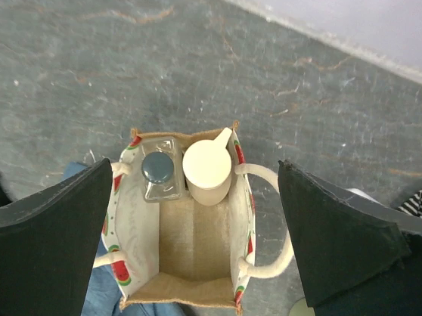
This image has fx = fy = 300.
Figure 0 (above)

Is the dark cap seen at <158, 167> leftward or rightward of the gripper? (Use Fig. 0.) left
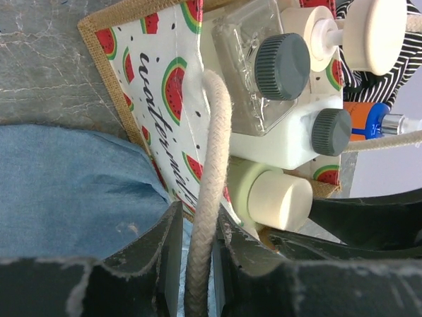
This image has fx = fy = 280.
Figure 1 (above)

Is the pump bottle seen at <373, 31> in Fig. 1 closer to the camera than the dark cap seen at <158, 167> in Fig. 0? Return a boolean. true
